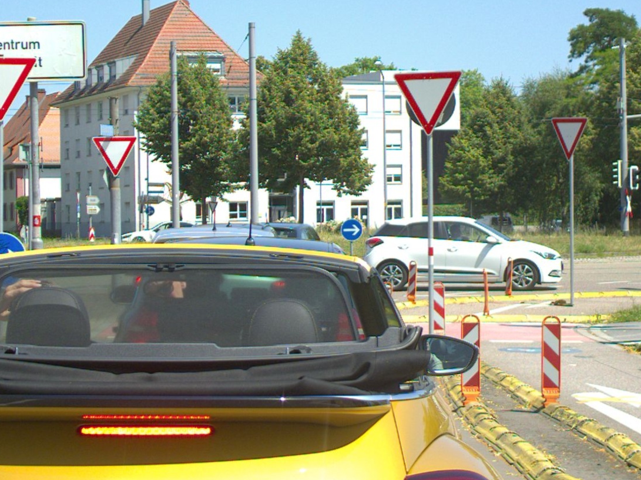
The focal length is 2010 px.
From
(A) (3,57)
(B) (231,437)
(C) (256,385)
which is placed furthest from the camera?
(A) (3,57)

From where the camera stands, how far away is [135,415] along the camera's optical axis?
4.47 m

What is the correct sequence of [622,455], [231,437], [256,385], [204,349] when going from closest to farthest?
[231,437], [256,385], [204,349], [622,455]

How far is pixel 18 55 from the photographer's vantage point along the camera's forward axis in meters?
27.1

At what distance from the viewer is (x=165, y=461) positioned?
174 inches

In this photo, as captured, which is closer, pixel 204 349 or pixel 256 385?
pixel 256 385

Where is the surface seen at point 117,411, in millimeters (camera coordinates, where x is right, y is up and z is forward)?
(-455, -382, 4515)

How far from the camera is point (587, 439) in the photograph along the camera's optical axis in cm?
1440

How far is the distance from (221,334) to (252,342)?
0.29 ft

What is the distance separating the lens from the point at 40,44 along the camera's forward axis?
27159 mm

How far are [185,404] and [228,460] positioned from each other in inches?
12.8

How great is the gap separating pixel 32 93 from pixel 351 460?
62.6 ft

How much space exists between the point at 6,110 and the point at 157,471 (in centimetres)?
1861

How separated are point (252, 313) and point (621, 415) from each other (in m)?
11.1

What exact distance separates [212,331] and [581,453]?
8.33 meters

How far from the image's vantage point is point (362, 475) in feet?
14.6

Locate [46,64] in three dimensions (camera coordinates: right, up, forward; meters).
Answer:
(-3.14, 2.00, 23.00)

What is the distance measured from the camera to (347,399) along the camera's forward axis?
4629 millimetres

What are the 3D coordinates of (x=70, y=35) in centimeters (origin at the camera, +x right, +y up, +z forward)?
(-338, 276, 2722)

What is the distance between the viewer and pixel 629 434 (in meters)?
14.5

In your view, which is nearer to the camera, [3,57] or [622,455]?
[622,455]

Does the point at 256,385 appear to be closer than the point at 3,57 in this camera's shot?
Yes

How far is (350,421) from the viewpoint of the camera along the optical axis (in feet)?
14.6
